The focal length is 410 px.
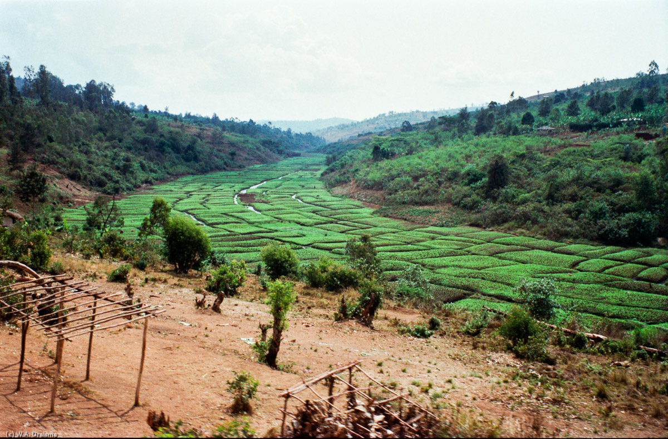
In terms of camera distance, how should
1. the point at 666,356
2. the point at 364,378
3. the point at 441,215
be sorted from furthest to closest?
1. the point at 441,215
2. the point at 666,356
3. the point at 364,378

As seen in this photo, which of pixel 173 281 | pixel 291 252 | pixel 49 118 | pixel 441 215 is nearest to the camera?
pixel 173 281

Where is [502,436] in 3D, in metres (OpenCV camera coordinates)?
(3.33, 4.28, 8.05)

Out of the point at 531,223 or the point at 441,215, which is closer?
the point at 531,223

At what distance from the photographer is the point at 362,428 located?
24.5 feet

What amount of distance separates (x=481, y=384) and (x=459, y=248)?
29.0 metres

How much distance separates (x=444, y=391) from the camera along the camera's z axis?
424 inches

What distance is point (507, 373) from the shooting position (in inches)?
496

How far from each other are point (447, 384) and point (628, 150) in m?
56.8

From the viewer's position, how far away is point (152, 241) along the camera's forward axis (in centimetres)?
3488

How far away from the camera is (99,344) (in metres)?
11.9

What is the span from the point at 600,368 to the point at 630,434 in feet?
14.8

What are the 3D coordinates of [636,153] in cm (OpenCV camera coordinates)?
(3914, -857, 5291)

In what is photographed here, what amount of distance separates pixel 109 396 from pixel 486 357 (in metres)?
11.6

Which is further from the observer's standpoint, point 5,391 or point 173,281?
point 173,281

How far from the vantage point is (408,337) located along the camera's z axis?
16.7 m

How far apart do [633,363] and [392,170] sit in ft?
206

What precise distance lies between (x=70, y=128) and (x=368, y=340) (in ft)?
261

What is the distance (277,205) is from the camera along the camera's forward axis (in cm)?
6525

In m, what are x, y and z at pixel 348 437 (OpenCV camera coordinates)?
(0.25, 3.82, 7.15)

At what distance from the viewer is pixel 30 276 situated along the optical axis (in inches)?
492

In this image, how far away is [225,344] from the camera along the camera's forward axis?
13.4 m

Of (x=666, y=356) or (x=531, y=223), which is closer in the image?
(x=666, y=356)
